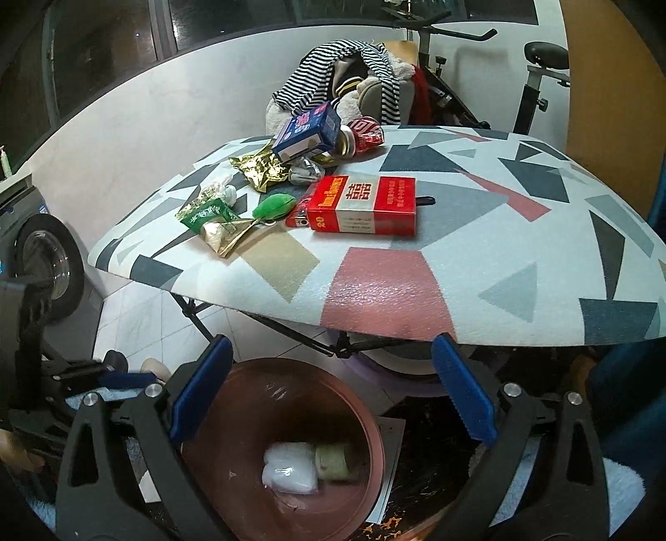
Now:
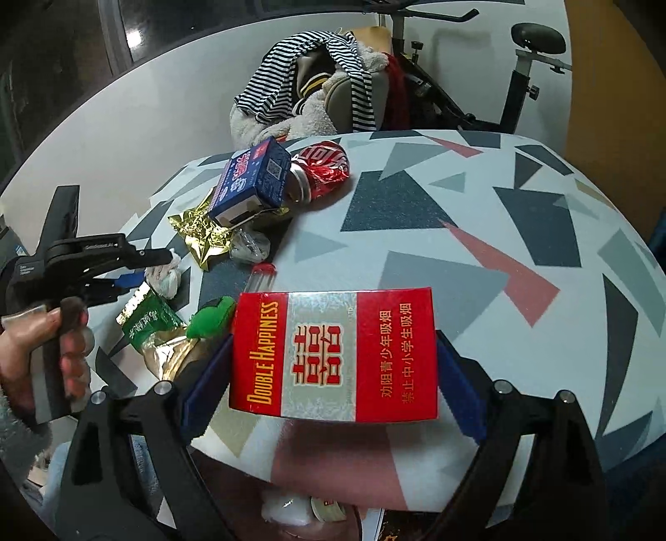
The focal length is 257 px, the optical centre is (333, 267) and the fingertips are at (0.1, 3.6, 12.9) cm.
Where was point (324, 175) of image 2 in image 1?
[365, 138]
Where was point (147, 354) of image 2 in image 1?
[207, 231]
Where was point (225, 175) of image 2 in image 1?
[286, 126]
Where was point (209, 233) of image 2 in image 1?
[267, 170]
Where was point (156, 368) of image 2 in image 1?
[215, 240]
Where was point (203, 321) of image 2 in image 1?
[272, 199]
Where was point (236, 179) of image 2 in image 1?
[299, 127]
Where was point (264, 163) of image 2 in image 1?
[324, 116]
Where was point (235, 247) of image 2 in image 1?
[294, 172]
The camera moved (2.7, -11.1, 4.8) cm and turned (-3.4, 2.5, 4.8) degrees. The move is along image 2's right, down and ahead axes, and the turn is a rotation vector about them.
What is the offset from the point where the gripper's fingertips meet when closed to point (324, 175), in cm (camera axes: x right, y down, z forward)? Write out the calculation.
Same point in image 1: (365, 138)
Lens distortion: too large to triangulate
Depth by eye ≈ 29.7 cm
Right of the camera ≈ -1.1 cm
Down from the camera ≈ -11.1 cm
Offset = (right, down, depth) - fingertips = (-1.1, -11.1, 29.7) - (0.1, 3.6, 12.9) = (-1.2, -14.7, 16.8) cm
Would closing now pinch that exact spot? no
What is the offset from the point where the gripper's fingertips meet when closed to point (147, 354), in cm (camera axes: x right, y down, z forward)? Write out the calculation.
Same point in image 1: (207, 231)
Lens distortion: too large to triangulate
Depth by eye ≈ 16.8 cm
Right of the camera ≈ -16.0 cm
Down from the camera ≈ 7.5 cm
Offset = (right, down, depth) - fingertips = (-16.0, 7.5, 16.8) - (0.1, 3.6, 12.9) = (-16.1, 3.9, 3.9) cm
Would closing now pinch that exact spot? no
